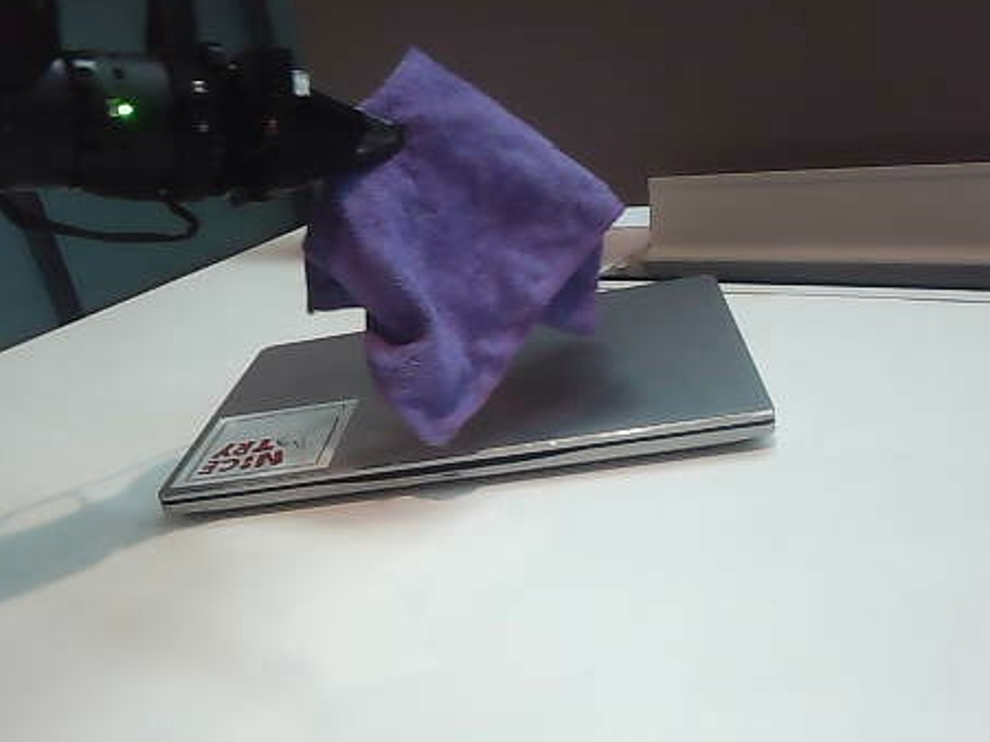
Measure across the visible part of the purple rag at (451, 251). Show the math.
Physical size ≈ 14.4 cm
Edge pixels: (369, 358), (542, 134)
Size in the image = sqrt((542 - 369)^2 + (358 - 134)^2) = 283 px
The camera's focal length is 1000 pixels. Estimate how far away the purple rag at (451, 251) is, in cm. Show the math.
Distance from the camera = focal length * physical size / size in the image = 1000 * 14.4 / 283 = 50.9 cm
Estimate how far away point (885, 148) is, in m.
0.72
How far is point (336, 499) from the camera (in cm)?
53.3
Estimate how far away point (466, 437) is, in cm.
52.6
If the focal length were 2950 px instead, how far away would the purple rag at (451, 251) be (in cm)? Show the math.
Distance from the camera = focal length * physical size / size in the image = 2950 * 14.4 / 283 = 150.1 cm
